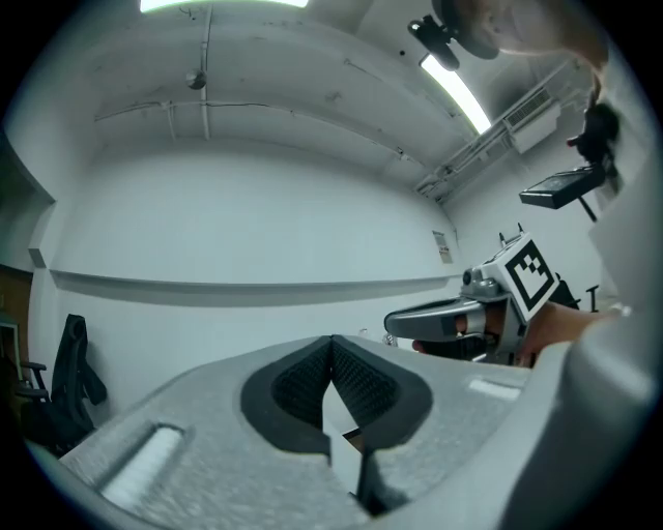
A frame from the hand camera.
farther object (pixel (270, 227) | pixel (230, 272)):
Pixel (270, 227)
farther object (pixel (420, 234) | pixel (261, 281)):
Pixel (420, 234)
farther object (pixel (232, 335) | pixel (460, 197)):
Pixel (460, 197)
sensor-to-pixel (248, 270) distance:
97.1 cm
